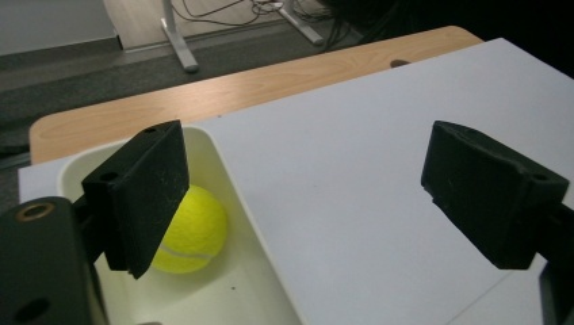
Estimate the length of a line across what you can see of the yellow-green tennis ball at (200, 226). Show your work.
Actual span: about 5.9 cm
Opposite edges: (178, 272), (214, 198)
Span in pixels = sqrt((214 - 178)^2 + (272 - 198)^2) = 82 px
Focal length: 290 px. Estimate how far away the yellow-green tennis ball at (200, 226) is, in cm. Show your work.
Distance = focal length * actual span / span in pixels = 290 * 5.9 / 82 = 20.9 cm
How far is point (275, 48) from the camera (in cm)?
173.6
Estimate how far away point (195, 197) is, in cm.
21.1
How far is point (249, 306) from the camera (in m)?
0.23
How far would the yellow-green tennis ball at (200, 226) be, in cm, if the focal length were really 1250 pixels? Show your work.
Distance = focal length * actual span / span in pixels = 1250 * 5.9 / 82 = 89.9 cm
